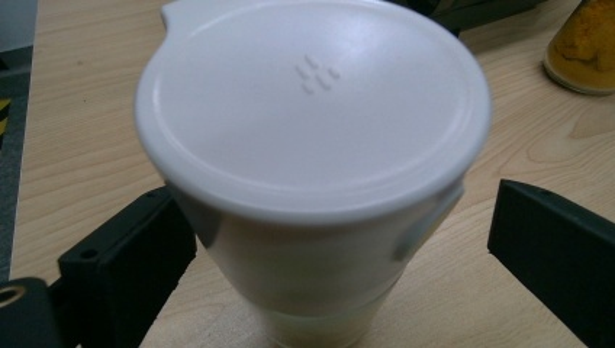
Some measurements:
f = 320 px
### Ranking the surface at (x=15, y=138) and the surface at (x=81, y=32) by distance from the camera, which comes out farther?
The surface at (x=15, y=138) is the more distant one.

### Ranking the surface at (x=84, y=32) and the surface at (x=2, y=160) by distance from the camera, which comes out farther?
The surface at (x=2, y=160) is the more distant one.

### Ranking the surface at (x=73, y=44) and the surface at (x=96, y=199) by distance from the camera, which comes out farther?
The surface at (x=73, y=44) is the more distant one.

